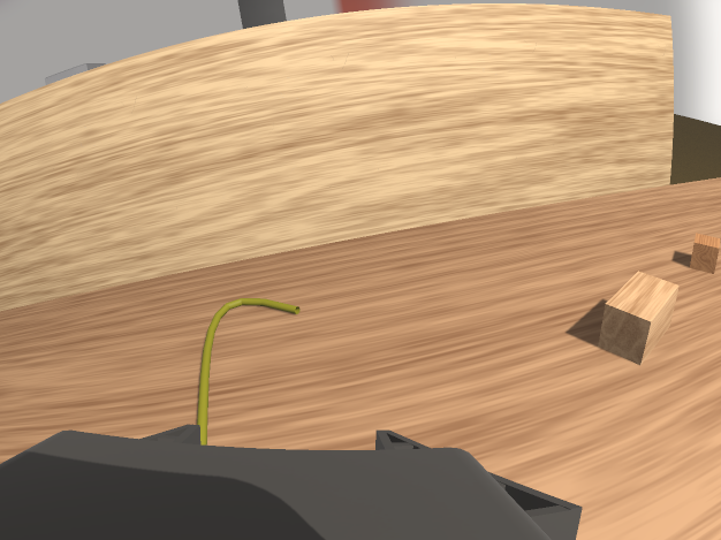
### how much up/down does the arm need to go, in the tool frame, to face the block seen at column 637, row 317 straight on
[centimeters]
up: 4

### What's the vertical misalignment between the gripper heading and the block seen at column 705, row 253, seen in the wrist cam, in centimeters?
up: 8

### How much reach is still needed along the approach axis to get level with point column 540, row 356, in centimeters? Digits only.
6

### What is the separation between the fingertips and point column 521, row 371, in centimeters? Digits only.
12

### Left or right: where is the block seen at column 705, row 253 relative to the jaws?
right

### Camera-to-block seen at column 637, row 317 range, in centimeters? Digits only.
18

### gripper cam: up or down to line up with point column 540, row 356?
up

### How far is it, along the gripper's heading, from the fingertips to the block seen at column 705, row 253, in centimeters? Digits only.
8

